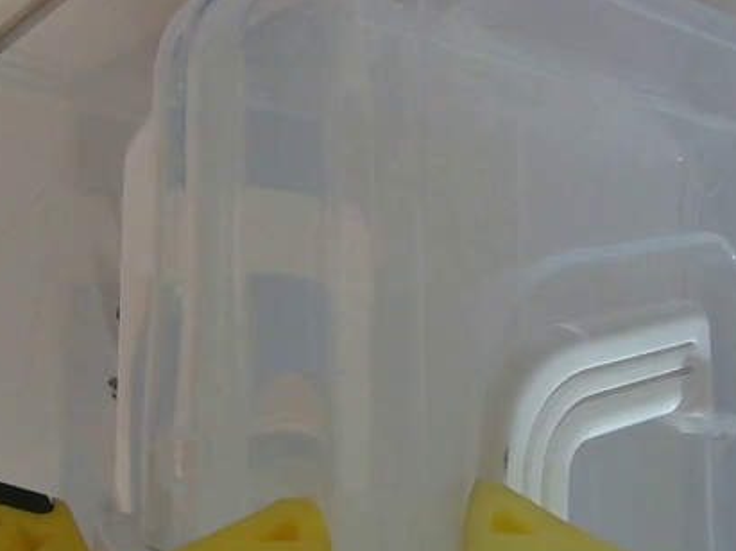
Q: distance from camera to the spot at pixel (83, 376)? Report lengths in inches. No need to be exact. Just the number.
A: 20
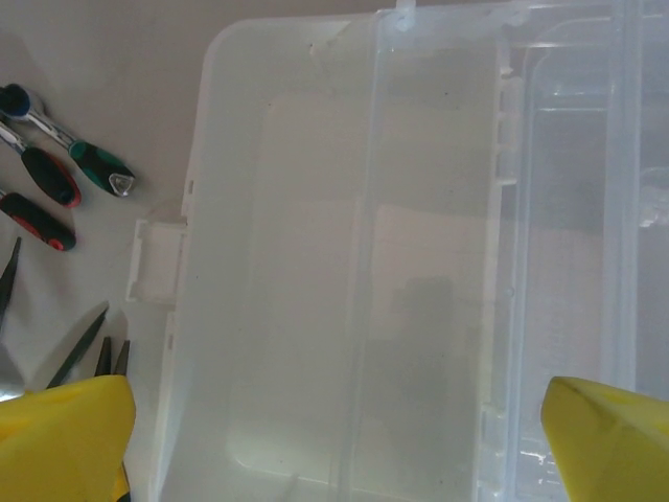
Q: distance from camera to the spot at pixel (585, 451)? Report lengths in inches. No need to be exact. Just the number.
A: 3
